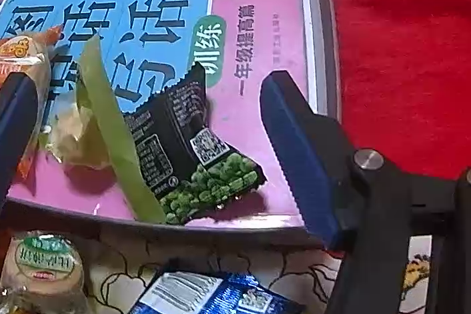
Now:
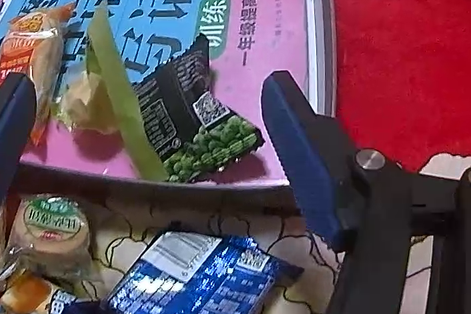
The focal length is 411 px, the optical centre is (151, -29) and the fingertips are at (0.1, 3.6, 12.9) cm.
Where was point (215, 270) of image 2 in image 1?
[217, 312]
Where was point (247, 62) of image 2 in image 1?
[244, 91]
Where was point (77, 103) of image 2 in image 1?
[67, 139]
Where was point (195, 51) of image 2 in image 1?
[190, 82]
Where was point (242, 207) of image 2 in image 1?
[242, 243]
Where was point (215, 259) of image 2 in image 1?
[216, 300]
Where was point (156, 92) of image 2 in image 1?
[150, 126]
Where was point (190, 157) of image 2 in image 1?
[188, 195]
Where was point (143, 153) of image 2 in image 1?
[138, 191]
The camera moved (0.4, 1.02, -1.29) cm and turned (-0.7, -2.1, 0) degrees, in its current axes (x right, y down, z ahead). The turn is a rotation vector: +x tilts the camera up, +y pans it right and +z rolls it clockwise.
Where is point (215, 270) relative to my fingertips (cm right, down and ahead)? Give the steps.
Same point in image 1: (217, 312)
Lens distortion: too large to triangulate
Depth by eye ≈ 12.1 cm
Right of the camera ≈ 2.4 cm
Down from the camera ≈ 11.0 cm
Offset = (right, down, depth) − fingertips = (2.4, 11.0, 12.1) − (0.1, 3.6, 12.9) = (2.3, 7.4, -0.8) cm
Would closing now pinch that exact spot? no
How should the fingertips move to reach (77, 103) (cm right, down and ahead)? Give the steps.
Same point in image 1: (67, 139)
Lens distortion: too large to triangulate
Depth by eye ≈ 18.5 cm
Right of the camera ≈ -3.5 cm
Down from the camera ≈ 6.2 cm
Offset = (right, down, depth) − fingertips = (-3.5, 6.2, 18.5) − (0.1, 3.6, 12.9) = (-3.6, 2.6, 5.6) cm
Would closing now pinch that exact spot? no
